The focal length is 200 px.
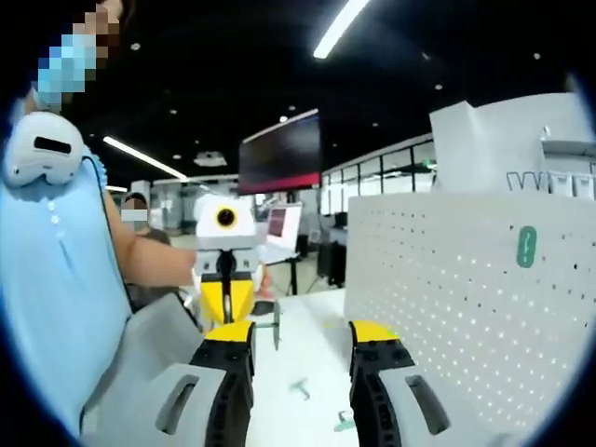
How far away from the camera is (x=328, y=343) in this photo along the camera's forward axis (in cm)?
45.0

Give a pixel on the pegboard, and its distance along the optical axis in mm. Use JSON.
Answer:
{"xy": [438, 279], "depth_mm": 239}

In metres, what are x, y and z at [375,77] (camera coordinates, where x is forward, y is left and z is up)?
(1.739, -0.907, 1.879)

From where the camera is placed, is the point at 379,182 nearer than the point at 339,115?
No

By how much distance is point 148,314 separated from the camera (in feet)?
0.900

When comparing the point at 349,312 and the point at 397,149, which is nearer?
the point at 349,312

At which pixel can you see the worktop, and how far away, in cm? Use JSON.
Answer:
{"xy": [298, 358], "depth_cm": 39.3}

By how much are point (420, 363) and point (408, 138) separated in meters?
4.207

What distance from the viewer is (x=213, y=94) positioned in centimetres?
195.9

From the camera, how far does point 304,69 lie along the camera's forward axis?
1684 mm

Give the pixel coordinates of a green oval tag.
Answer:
[527, 247]

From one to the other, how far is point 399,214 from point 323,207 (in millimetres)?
5278

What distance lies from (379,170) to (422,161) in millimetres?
1283

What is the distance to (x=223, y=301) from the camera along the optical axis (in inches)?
5.80

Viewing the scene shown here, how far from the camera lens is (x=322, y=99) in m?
2.325

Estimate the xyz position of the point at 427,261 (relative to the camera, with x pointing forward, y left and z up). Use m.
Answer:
(0.263, -0.199, -0.047)

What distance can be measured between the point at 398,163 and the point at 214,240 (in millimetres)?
4388

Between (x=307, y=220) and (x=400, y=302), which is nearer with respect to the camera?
(x=400, y=302)

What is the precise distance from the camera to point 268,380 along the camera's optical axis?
0.320 meters

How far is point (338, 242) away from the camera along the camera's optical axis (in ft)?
9.372
